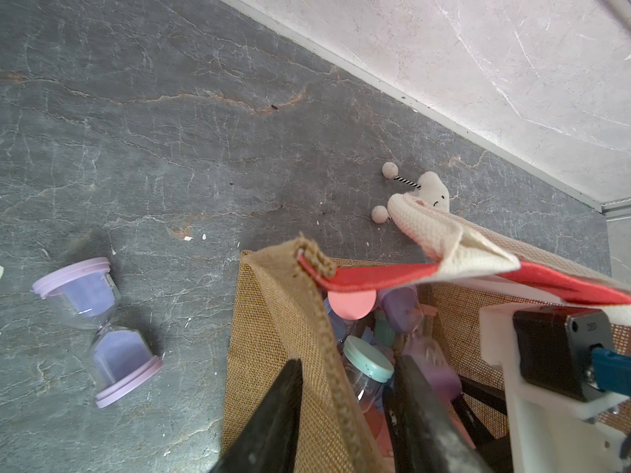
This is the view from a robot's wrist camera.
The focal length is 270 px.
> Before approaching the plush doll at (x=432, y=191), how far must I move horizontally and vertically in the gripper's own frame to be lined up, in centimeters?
Move the gripper 11.3 centimeters to the right and 3.4 centimeters down.
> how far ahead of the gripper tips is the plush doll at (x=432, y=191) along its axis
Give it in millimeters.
About 276 millimeters along the axis.
